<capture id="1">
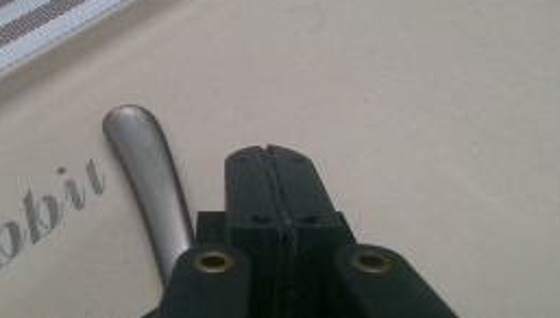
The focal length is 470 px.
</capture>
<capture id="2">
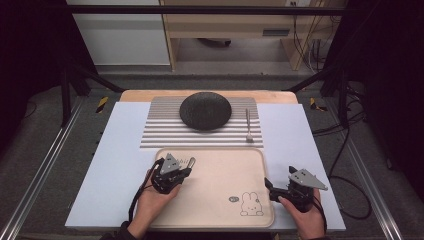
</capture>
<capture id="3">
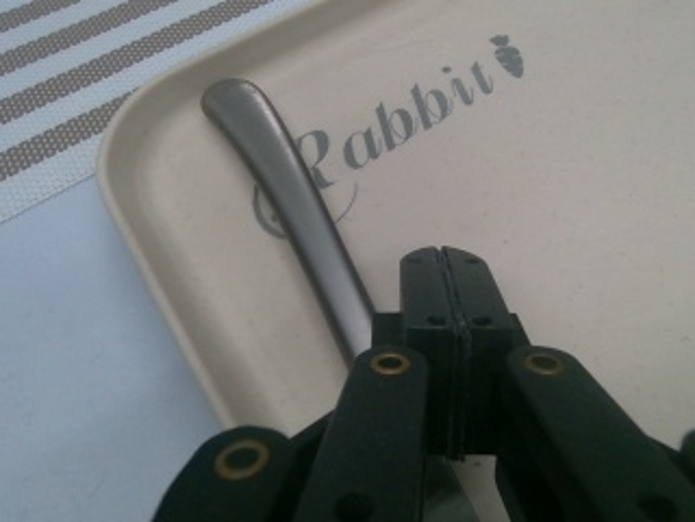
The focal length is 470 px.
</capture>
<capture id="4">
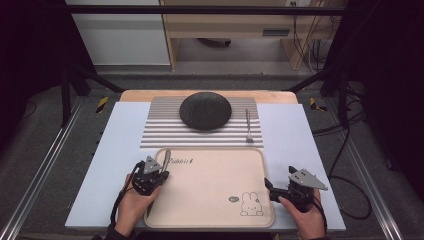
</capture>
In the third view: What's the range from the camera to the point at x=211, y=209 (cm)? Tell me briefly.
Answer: Measured from the camera, the point at x=211, y=209 is 13.2cm away.
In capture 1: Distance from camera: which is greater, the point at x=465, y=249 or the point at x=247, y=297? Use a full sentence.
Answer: Comparing the point at x=465, y=249 with the point at x=247, y=297, the object at greater depth is the point at x=465, y=249.
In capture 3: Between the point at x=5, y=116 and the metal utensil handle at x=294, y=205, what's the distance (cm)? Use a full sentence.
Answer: Measured point to point, the point at x=5, y=116 and the metal utensil handle at x=294, y=205 are 10.6cm apart.
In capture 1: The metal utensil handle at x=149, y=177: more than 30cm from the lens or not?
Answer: no
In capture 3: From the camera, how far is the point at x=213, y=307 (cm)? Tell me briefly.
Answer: Measured from the camera, the point at x=213, y=307 is 11.7cm away.
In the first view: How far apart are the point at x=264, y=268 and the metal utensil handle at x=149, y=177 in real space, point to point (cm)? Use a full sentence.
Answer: The distance separating the point at x=264, y=268 and the metal utensil handle at x=149, y=177 is roughly 7.7cm.
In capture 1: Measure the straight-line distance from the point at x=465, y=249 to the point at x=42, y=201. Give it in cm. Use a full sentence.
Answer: Between the point at x=465, y=249 and the point at x=42, y=201, the distance is 12.9cm.
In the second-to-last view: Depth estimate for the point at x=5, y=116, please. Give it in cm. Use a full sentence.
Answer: The range from the camera to the point at x=5, y=116 is 16.0cm.
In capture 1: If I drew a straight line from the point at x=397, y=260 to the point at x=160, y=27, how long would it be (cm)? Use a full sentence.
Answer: Measured in 3D, the distance from the point at x=397, y=260 to the point at x=160, y=27 is 14.9cm.
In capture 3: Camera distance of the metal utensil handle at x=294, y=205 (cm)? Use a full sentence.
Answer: The distance between the lens and the metal utensil handle at x=294, y=205 is 12.4cm.
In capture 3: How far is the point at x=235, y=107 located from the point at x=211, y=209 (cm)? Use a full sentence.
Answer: Going straight from the point at x=235, y=107 to the point at x=211, y=209 covers 3.3cm.
